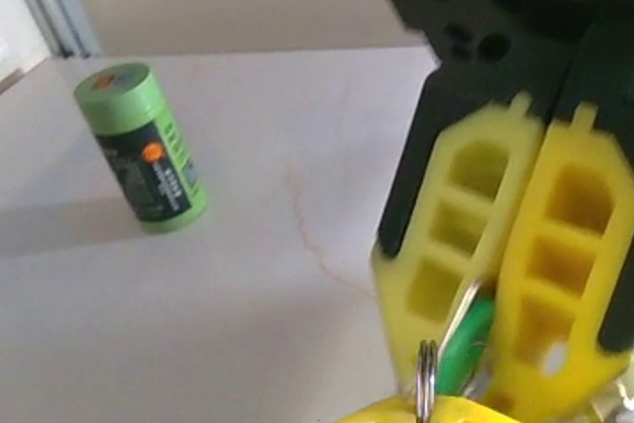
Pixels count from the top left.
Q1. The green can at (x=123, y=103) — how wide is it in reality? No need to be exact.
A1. Roughly 5 centimetres.

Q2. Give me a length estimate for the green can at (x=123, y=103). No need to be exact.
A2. Roughly 11 centimetres.

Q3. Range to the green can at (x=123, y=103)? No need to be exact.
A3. Roughly 42 centimetres.

